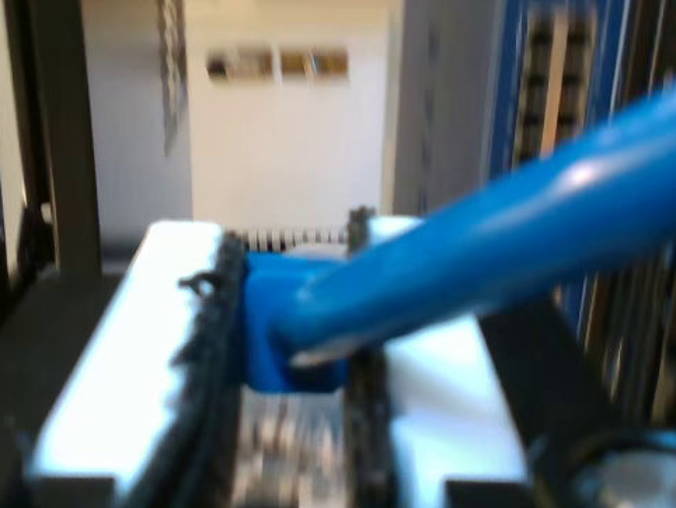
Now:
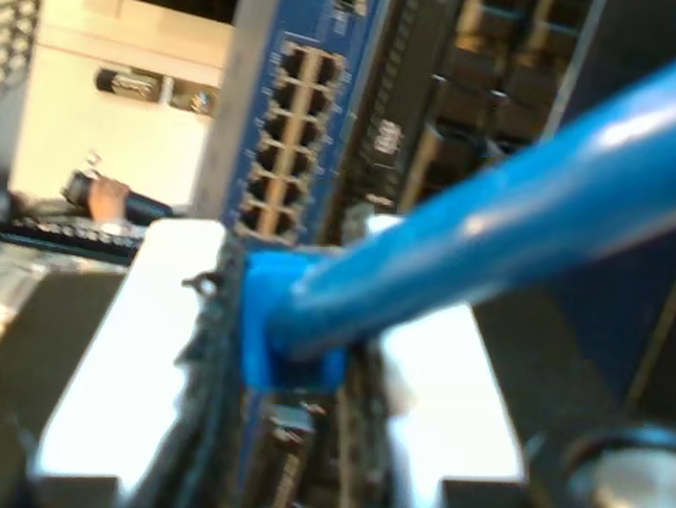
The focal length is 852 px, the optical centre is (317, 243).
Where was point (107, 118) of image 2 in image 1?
[224, 108]
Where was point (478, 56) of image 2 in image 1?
out of view
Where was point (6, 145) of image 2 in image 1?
[188, 181]
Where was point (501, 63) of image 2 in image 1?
out of view
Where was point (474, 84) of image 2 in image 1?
out of view
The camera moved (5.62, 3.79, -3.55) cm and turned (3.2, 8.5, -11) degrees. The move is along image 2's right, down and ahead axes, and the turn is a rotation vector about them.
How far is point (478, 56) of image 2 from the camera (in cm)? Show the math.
Match in image 1: out of view, so can't triangulate
Depth: about 36.4 cm
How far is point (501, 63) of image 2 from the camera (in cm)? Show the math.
Match in image 1: out of view, so can't triangulate
Depth: about 36.6 cm
